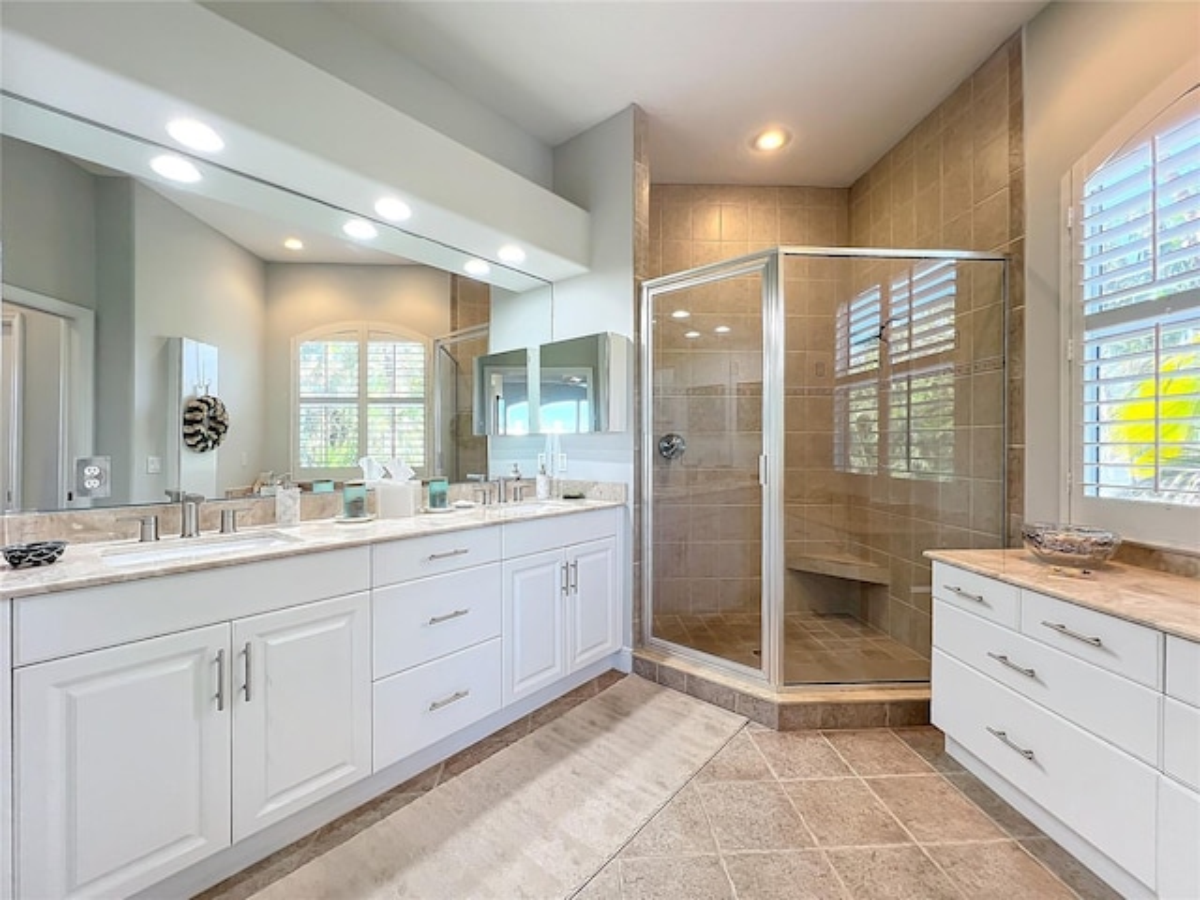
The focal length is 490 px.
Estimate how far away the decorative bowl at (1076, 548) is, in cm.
160.9
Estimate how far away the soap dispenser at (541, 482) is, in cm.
282.2
